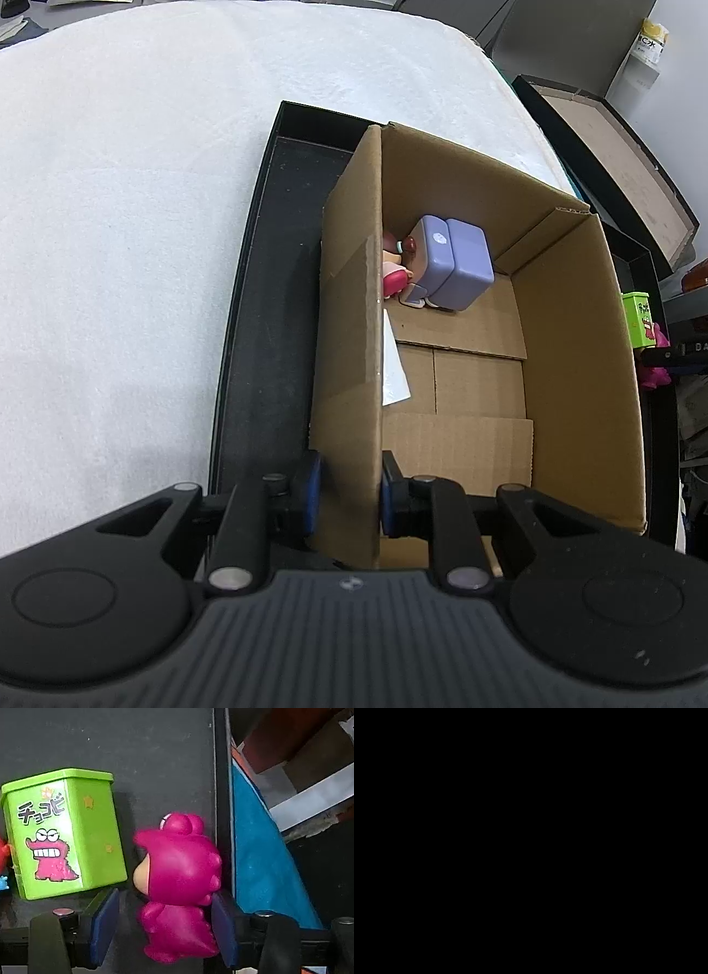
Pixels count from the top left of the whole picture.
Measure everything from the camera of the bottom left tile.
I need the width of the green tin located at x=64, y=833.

Best guess: 4.9 centimeters.

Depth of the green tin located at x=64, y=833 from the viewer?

That's 15.4 centimeters.

